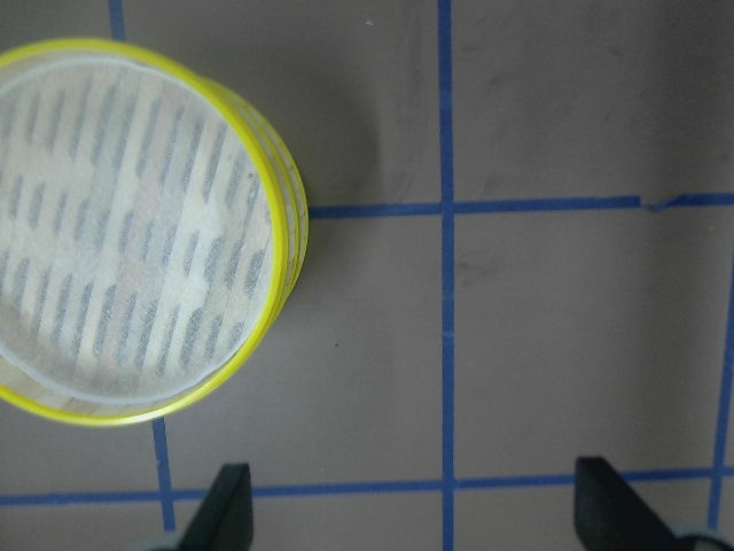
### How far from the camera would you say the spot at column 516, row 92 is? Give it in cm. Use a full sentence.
From the lens, the spot at column 516, row 92 is about 39.6 cm away.

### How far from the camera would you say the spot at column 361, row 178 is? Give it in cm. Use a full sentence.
From the lens, the spot at column 361, row 178 is about 40.7 cm away.

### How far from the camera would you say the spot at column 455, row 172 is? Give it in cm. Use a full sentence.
From the lens, the spot at column 455, row 172 is about 40.7 cm away.

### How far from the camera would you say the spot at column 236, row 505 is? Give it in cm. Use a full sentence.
From the lens, the spot at column 236, row 505 is about 13.1 cm away.

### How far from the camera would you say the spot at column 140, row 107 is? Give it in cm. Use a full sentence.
From the lens, the spot at column 140, row 107 is about 30.4 cm away.

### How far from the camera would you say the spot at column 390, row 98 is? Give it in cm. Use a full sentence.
From the lens, the spot at column 390, row 98 is about 39.6 cm away.

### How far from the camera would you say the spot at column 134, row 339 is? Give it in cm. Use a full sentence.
From the lens, the spot at column 134, row 339 is about 33.3 cm away.

